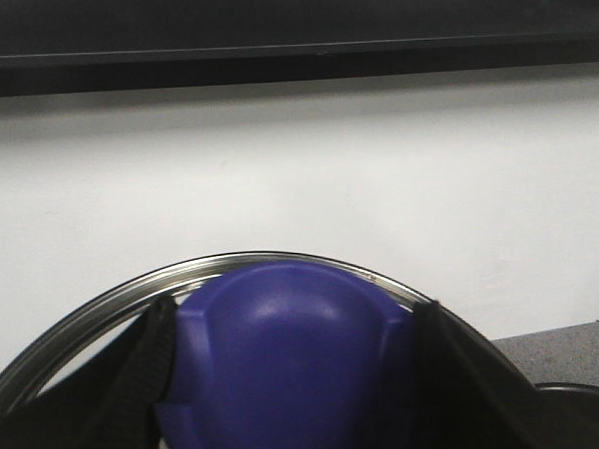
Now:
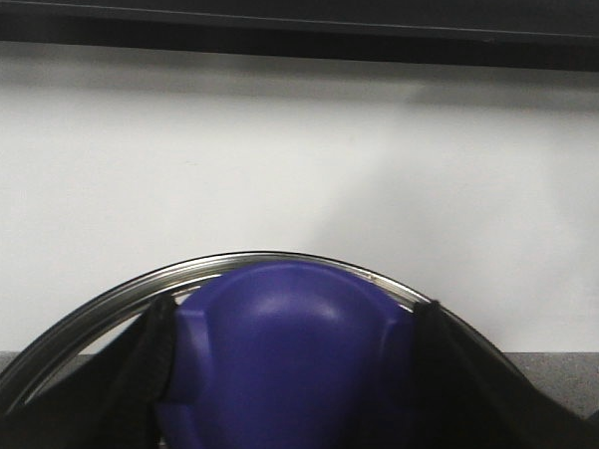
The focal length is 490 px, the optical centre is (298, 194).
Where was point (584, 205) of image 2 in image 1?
[460, 199]
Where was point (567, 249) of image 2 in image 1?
[454, 243]
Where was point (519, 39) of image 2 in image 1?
[352, 49]
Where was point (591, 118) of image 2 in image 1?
[449, 116]
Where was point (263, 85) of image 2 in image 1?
[115, 120]
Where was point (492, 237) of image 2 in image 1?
[381, 242]
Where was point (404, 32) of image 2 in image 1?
[236, 53]
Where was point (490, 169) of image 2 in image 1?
[365, 177]
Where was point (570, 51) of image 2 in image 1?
[403, 55]
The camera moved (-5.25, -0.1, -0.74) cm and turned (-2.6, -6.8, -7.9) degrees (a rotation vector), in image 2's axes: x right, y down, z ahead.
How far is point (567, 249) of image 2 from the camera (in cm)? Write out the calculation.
Match in image 1: (454, 243)
Lens distortion: small
Without the rotation = (454, 243) rotated by (2.6, 6.8, 7.9) degrees = (513, 248)
Parallax in x = 513 − 567 = -54 px
Pixels from centre = 513 − 298 = 215 px
Depth = (focal length × move right − pixels from centre × move ahead) ÷ parallax = (490 × (-5.25) − 215 × (-0.74)) ÷ (-54) = (-2572.5 − (-159.1)) ÷ (-54) = -2413.4 ÷ (-54) = 44.7 cm
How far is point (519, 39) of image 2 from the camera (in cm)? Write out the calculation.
Match in image 1: (352, 49)
Lens distortion: small
Without the rotation = (352, 49) rotated by (2.6, 6.8, 7.9) degrees = (435, 34)
Parallax in x = 435 − 519 = -84 px
Pixels from centre = 435 − 298 = 137 px
Depth = (focal length × move right − pixels from centre × move ahead) ÷ parallax = (490 × (-5.25) − 137 × (-0.74)) ÷ (-84) = (-2572.5 − (-101.38)) ÷ (-84) = -2471.12 ÷ (-84) = 29.4 cm
